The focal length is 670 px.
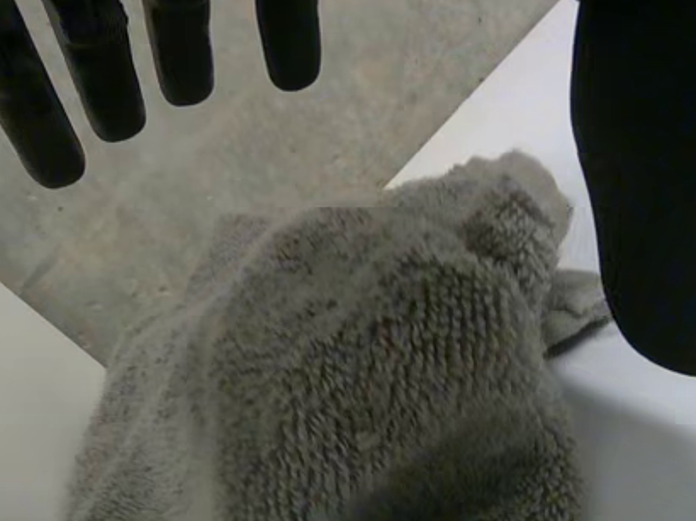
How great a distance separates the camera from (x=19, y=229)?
42.7 centimetres

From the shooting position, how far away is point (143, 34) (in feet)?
1.428

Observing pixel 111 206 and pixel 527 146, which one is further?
pixel 111 206

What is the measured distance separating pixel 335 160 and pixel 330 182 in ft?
0.052

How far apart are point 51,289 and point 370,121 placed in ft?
0.824

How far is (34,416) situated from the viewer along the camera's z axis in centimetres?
30.7

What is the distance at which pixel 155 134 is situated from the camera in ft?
1.458

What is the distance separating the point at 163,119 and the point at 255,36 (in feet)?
0.276

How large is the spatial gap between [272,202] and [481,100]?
6.23 inches

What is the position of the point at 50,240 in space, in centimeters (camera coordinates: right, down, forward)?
(-19.9, -1.4, 43.3)

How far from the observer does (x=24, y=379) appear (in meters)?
0.328

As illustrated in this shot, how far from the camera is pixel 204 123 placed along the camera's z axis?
453 mm

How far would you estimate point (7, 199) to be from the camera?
42.3cm

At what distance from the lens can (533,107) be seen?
1.215 ft

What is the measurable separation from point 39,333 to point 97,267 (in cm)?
6.8

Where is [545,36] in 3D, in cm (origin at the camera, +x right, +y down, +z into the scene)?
(13.2, -15.0, 46.6)

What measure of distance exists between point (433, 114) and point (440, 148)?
53 millimetres

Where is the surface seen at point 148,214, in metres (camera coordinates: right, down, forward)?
(-0.137, -0.031, 0.449)

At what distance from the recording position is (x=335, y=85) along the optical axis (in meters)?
0.475
